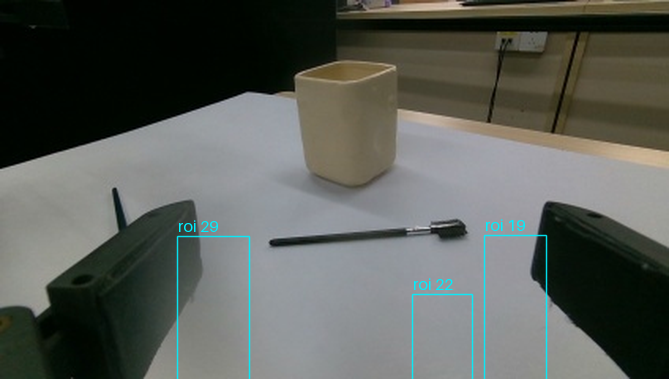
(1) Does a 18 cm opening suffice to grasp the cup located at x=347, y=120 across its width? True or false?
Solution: True
